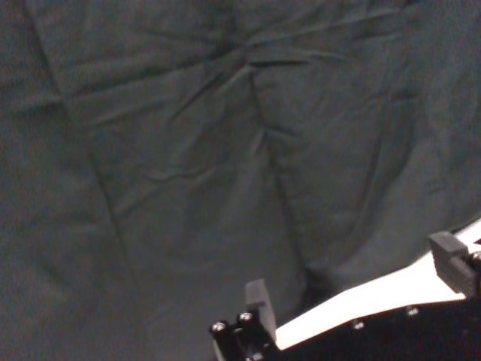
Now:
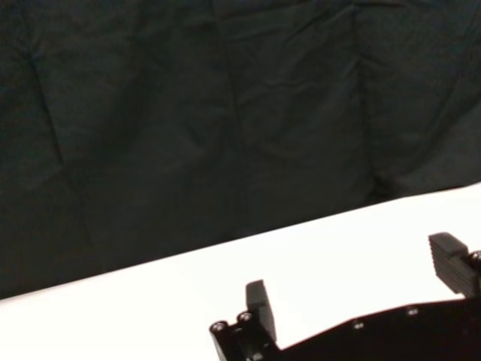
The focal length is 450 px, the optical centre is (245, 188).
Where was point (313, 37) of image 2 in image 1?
[207, 110]
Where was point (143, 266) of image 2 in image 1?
out of view
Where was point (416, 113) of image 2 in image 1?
[343, 188]
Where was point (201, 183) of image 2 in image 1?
[71, 342]
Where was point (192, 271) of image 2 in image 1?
out of view
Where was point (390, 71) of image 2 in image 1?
[305, 141]
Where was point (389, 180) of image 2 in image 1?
[324, 272]
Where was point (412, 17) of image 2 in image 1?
[321, 76]
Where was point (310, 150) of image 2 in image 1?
[226, 256]
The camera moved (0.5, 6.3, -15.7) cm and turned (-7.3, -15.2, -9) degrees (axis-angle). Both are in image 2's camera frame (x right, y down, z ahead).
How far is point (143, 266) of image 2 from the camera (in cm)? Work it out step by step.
Same point in image 1: out of view, so can't triangulate
Depth ≈ 56.3 cm
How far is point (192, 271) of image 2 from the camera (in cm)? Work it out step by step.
Same point in image 1: out of view, so can't triangulate
Depth ≈ 51.6 cm
